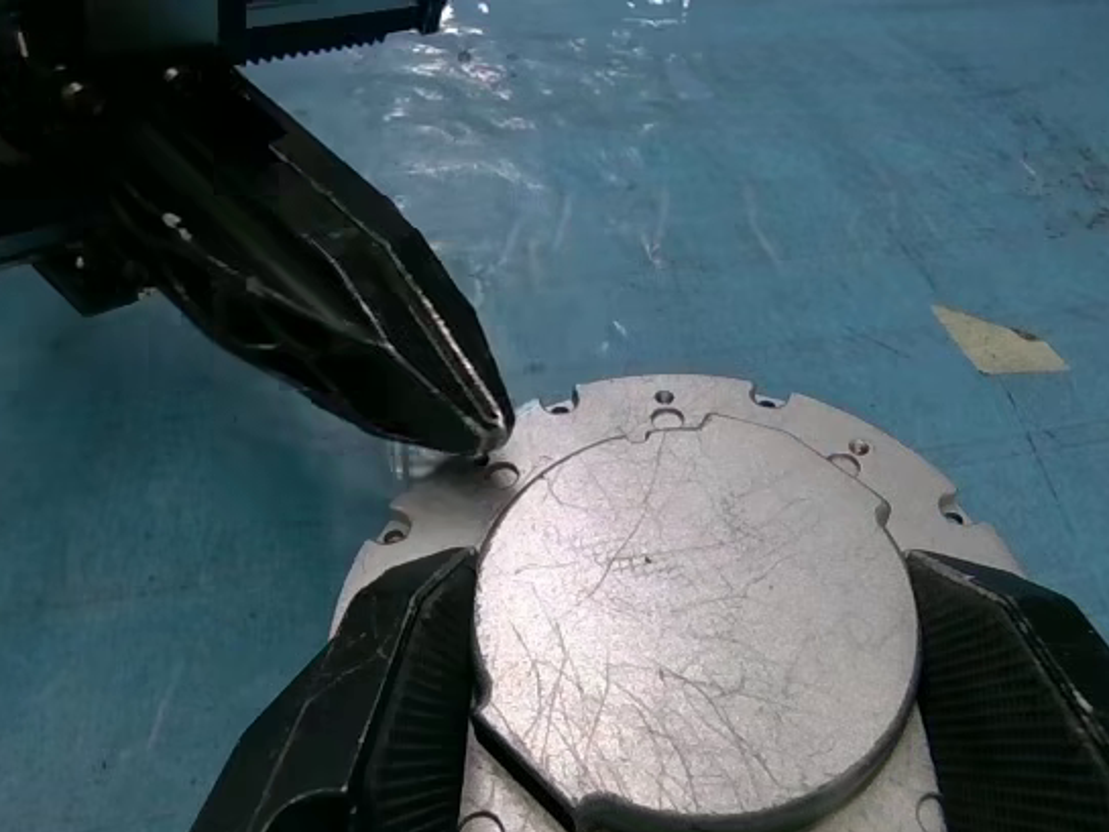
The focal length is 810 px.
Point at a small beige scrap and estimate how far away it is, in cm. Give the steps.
Pixel: (996, 346)
Edges: (951, 336), (1062, 371)
Size in pixels = √((1062 - 951)² + (371 - 336)²) = 116 px
Physical size ≈ 2.7 cm
Depth = focal length × physical size / size in pixels = 810 × 2.7 / 116 = 18.9 cm
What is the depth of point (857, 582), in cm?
9.7
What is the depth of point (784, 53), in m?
0.309
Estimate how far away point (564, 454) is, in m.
0.117
